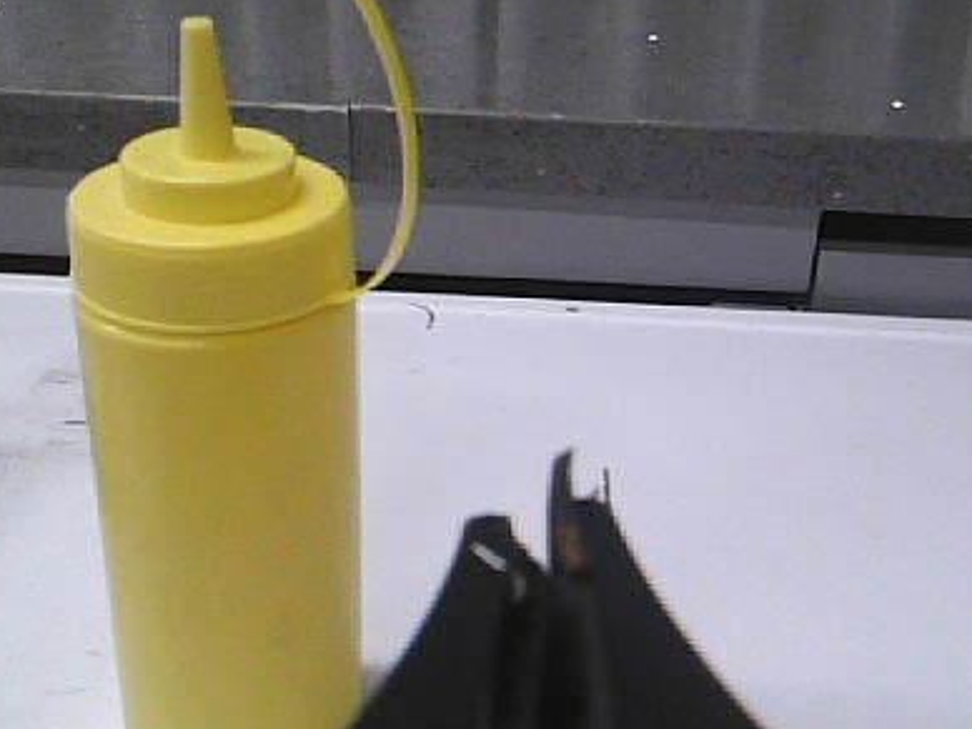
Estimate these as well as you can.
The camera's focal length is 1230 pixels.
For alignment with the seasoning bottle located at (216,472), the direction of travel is left.
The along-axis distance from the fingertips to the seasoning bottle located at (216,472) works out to 13.8 centimetres.
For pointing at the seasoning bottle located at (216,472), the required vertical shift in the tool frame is down.
